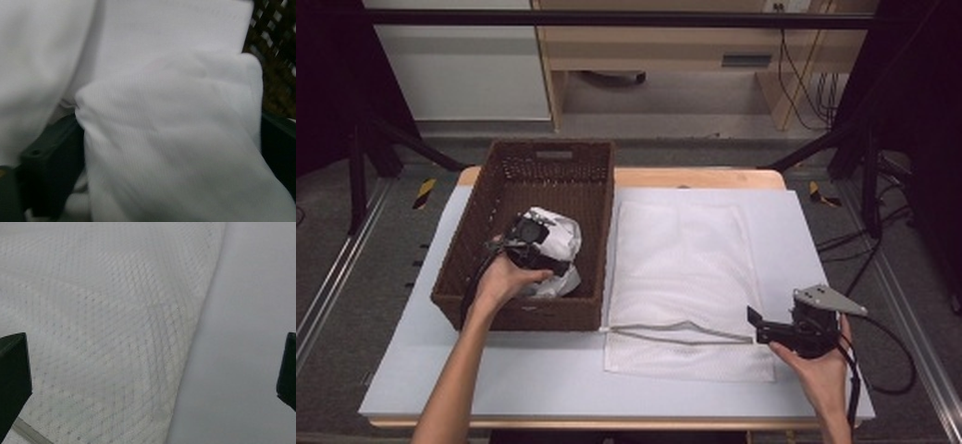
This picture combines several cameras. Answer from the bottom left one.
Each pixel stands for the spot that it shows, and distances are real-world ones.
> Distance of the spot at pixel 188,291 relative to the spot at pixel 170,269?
3.2 centimeters
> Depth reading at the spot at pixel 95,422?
15.3 centimeters
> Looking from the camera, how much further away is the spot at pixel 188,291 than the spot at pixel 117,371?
4.7 centimeters
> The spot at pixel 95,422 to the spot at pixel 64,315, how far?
8.7 centimeters
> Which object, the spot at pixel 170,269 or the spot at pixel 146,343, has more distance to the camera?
The spot at pixel 170,269
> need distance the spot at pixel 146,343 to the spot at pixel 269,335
8.8 centimeters
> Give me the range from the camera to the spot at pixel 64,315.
20.1 centimeters
